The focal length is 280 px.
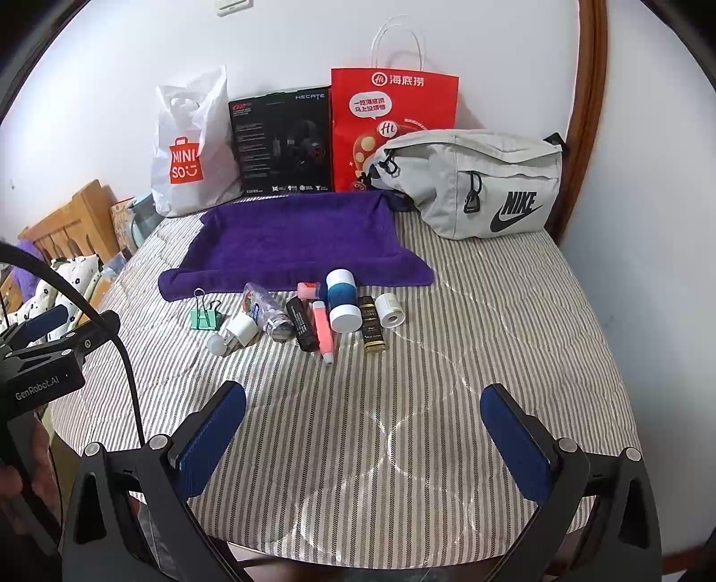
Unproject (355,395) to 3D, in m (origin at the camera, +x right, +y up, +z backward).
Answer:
(-0.008, -0.091, -0.266)

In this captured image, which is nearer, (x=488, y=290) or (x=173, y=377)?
(x=173, y=377)

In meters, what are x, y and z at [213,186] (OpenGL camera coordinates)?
(-0.325, 0.256, -0.491)

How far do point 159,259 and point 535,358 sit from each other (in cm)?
65.1

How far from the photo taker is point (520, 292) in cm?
36.5

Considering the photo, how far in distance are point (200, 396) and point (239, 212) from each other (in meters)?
0.357

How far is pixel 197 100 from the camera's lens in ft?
1.279

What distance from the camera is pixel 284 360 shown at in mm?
293

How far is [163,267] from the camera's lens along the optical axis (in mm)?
411

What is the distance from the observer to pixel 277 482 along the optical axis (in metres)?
0.204

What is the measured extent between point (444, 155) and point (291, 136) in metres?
0.301

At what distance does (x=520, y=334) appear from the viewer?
0.316 meters

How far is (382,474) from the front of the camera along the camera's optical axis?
21.3cm

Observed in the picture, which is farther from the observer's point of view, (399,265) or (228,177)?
(228,177)

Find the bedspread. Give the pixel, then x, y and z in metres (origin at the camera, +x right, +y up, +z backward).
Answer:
(470,358), at (0.122, -0.062, -0.294)

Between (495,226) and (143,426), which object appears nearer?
(143,426)

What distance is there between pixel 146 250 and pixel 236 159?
0.918 ft

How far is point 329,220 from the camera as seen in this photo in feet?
1.564
